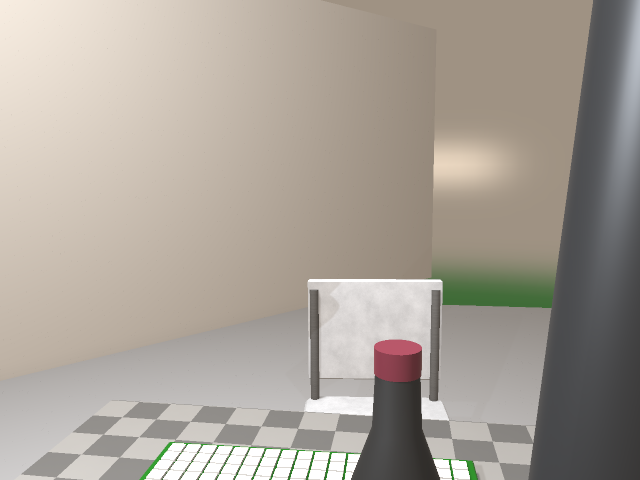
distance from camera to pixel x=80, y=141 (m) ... 3.30
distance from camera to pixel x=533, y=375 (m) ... 3.15
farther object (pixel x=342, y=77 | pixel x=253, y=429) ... pixel x=342, y=77
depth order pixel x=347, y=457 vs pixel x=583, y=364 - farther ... pixel x=347, y=457
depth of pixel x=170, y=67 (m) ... 3.64
